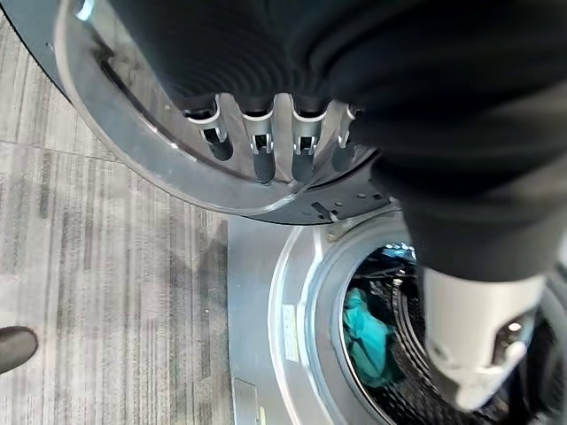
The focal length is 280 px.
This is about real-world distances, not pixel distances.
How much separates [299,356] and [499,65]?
44.3 cm

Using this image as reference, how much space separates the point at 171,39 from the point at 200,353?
0.601 metres

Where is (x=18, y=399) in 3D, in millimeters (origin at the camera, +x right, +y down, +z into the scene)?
(-404, 254, 402)

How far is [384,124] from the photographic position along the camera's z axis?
0.206ft

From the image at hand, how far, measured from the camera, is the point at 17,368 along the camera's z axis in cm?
40.7

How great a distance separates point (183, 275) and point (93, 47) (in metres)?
0.458

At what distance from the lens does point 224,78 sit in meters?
0.079

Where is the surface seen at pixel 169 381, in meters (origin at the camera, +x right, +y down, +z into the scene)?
(-0.226, 0.287, 0.522)

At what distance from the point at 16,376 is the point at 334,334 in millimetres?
481

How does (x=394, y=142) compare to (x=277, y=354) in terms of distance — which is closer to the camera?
(x=394, y=142)

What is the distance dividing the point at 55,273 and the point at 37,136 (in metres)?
0.232

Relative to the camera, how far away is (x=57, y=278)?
45.1 centimetres

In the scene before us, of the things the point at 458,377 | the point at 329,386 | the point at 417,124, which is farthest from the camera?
the point at 329,386

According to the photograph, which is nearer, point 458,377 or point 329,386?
point 458,377

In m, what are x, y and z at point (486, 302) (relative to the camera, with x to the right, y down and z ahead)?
(0.045, 0.017, 0.063)

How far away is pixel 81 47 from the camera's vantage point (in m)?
0.172

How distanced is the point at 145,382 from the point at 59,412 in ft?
0.407

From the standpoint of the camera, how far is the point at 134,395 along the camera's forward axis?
48.8 centimetres

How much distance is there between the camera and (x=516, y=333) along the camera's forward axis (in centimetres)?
6.6

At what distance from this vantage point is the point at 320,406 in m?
0.391

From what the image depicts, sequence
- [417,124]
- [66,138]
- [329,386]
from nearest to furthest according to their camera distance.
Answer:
[417,124], [329,386], [66,138]

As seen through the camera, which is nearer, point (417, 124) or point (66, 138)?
point (417, 124)

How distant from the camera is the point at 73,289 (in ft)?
1.515
